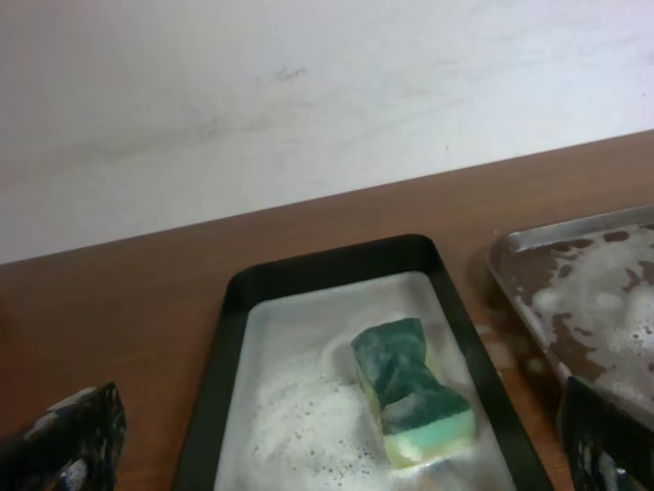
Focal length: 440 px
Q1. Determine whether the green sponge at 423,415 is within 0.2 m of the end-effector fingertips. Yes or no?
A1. yes

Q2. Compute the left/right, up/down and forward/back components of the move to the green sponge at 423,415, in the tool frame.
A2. right 0.045 m, down 0.121 m, forward 0.110 m

